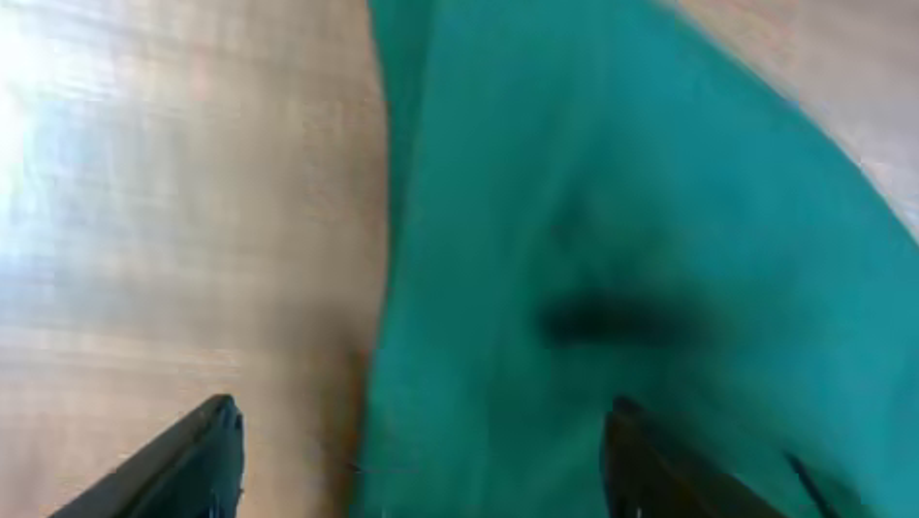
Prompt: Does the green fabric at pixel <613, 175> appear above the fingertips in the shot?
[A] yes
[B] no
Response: [A]

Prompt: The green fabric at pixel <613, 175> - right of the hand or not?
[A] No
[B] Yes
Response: [B]

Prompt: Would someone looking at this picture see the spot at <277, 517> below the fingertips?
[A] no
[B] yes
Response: [B]

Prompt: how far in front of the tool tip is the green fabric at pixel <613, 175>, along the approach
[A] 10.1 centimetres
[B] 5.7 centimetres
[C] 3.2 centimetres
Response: [A]

